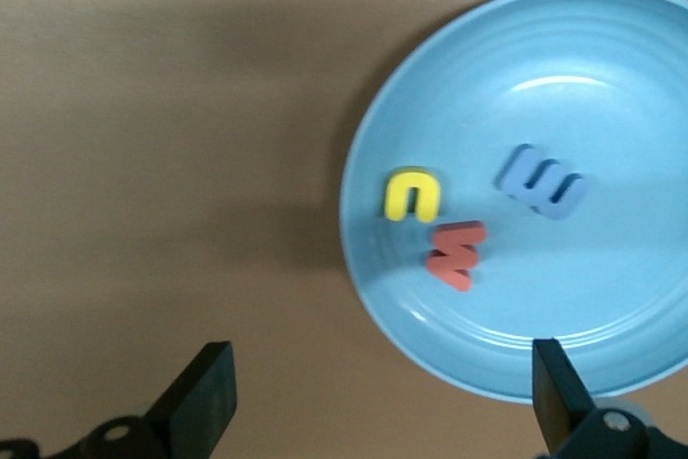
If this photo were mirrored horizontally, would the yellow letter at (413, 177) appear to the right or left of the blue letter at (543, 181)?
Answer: right
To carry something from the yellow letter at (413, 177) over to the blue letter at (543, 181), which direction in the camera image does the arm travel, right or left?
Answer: right
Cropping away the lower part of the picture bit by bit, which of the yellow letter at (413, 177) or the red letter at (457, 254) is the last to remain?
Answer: the yellow letter
